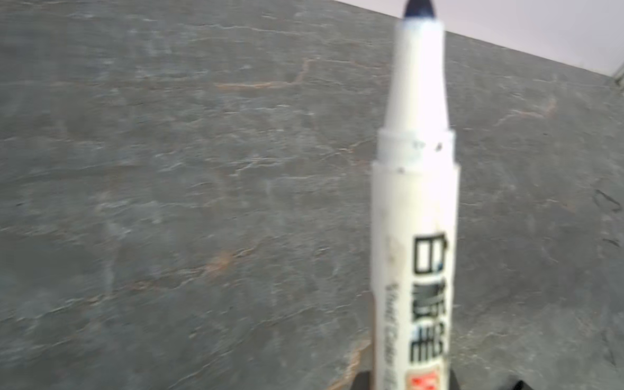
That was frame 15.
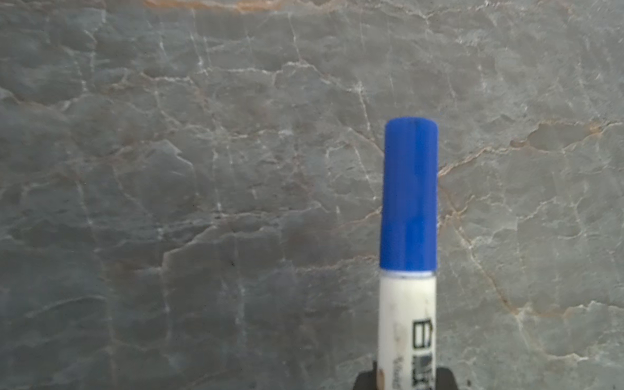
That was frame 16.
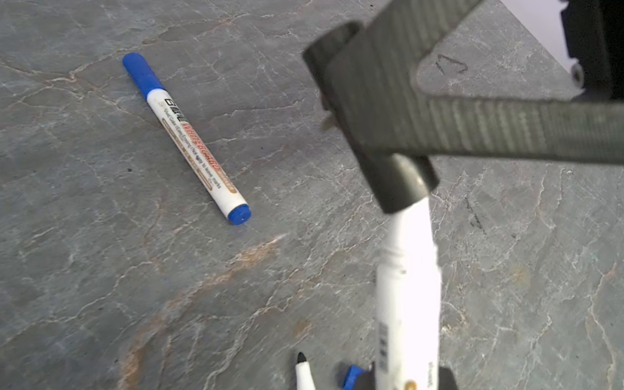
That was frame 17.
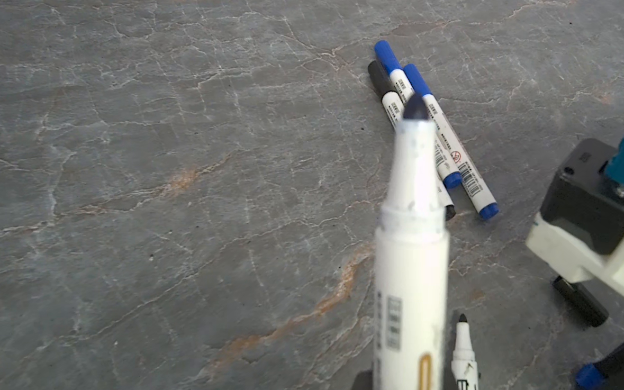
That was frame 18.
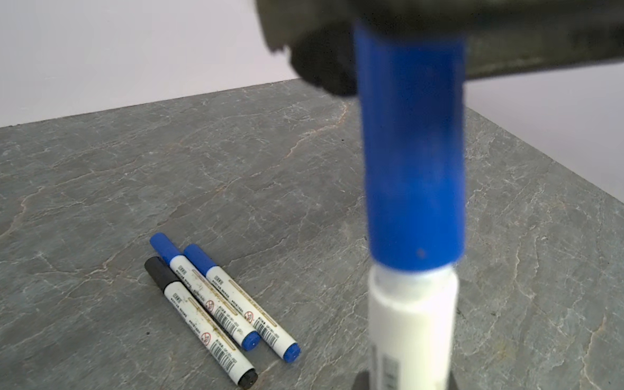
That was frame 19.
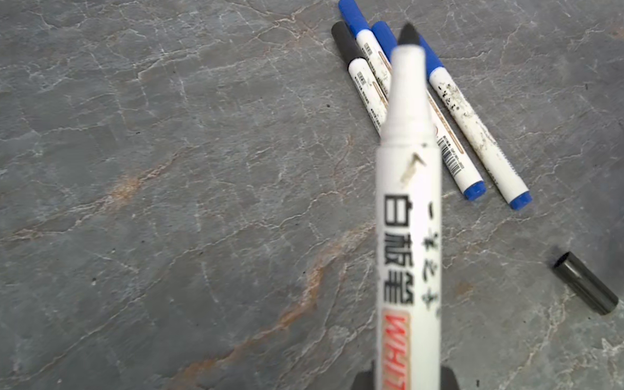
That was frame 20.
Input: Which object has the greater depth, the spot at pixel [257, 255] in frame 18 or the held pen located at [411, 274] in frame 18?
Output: spot at pixel [257, 255] in frame 18
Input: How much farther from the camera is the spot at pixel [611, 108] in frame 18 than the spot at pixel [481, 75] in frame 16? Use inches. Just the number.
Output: 4.5
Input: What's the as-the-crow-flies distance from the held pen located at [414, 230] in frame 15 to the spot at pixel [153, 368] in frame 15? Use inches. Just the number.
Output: 9.0
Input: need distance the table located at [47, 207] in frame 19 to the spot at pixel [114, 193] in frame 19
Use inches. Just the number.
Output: 2.0
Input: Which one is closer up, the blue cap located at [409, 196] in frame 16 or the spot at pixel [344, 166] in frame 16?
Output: blue cap located at [409, 196] in frame 16
